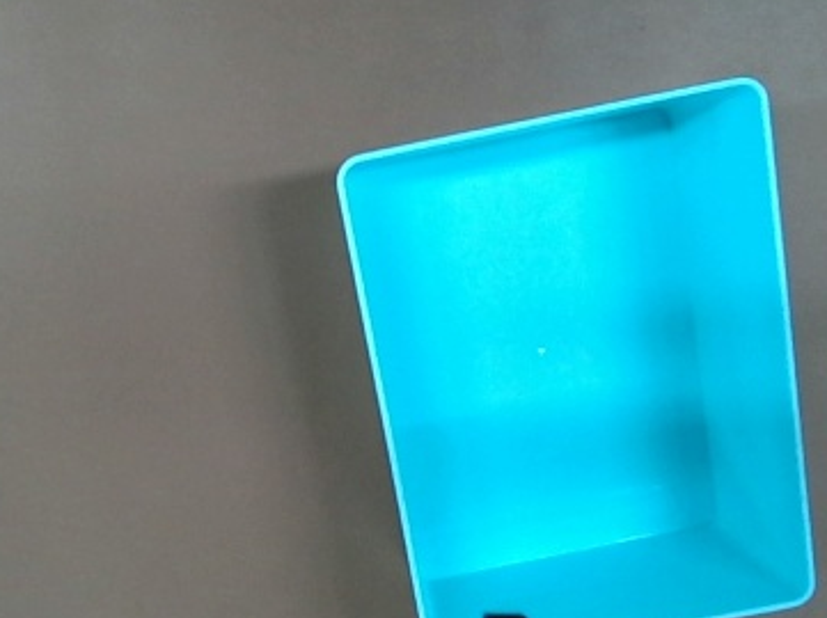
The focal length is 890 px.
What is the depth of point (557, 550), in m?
0.626
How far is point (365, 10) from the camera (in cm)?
56.4
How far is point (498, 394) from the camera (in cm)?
60.7
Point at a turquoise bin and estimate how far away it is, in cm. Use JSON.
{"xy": [569, 275], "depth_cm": 59.4}
